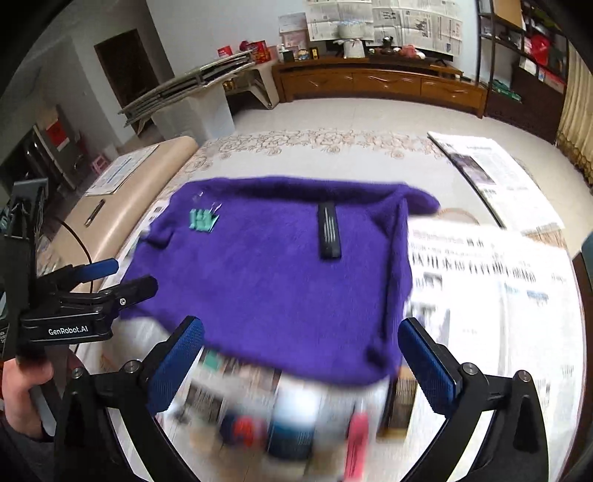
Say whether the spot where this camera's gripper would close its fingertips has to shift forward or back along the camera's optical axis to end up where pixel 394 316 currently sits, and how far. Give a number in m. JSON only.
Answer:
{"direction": "forward", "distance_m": 0.035}

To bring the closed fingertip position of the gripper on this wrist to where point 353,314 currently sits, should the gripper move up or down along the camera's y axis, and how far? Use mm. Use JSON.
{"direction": "down", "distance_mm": 20}

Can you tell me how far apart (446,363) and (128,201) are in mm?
523

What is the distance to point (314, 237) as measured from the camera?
26.0 cm

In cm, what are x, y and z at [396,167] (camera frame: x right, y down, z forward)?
(15.0, -13.7, 32.1)

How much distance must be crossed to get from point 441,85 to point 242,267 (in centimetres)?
202.8

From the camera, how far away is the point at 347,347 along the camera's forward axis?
0.605ft

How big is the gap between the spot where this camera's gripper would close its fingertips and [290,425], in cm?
8.9

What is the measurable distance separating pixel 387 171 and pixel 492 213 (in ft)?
0.577

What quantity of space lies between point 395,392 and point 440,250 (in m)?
0.159

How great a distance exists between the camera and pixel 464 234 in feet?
0.748

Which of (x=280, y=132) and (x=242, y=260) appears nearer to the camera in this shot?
(x=242, y=260)

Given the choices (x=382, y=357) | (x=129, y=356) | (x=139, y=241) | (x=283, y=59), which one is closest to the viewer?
(x=382, y=357)

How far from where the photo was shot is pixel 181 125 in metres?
1.247

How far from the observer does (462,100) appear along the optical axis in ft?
3.933

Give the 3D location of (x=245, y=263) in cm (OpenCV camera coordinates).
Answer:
(-6.4, 1.2, 25.7)

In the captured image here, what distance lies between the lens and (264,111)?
1698mm

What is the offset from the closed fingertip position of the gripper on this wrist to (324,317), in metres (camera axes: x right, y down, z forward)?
(0.021, 0.023, 0.077)

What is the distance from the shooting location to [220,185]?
317 mm

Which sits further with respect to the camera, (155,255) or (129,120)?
(129,120)

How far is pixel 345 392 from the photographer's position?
0.167 metres

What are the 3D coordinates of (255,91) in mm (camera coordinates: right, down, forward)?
(-397, -1418, 1605)

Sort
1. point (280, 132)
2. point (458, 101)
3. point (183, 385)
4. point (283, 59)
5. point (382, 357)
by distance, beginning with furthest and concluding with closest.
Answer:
point (283, 59) > point (458, 101) > point (280, 132) > point (183, 385) > point (382, 357)

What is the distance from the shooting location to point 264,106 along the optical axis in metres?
1.789

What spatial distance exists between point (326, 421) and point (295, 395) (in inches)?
1.41

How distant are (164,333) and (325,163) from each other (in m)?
0.340

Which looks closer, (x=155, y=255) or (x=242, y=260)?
(x=242, y=260)
